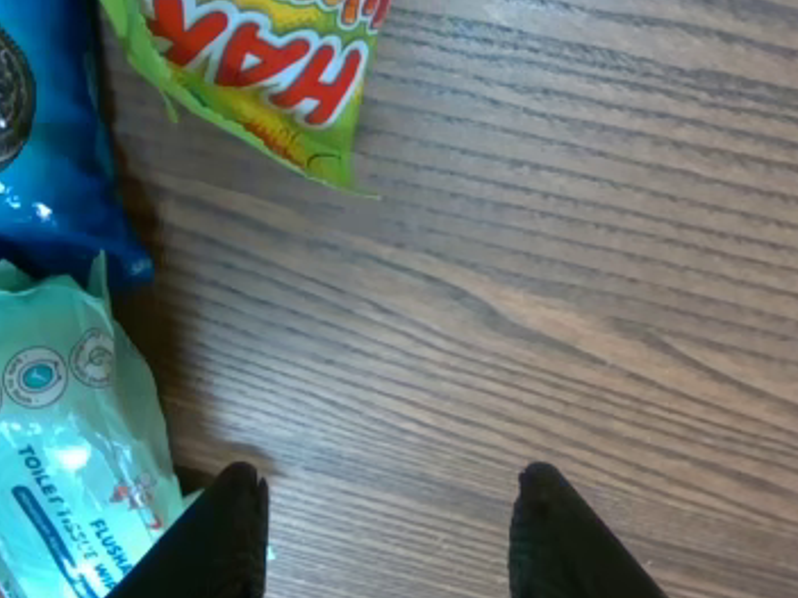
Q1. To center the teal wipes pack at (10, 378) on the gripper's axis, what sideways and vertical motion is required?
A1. Left by 8.6 cm, down by 3.3 cm.

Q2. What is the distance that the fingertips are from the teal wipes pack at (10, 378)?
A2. 11.6 cm.

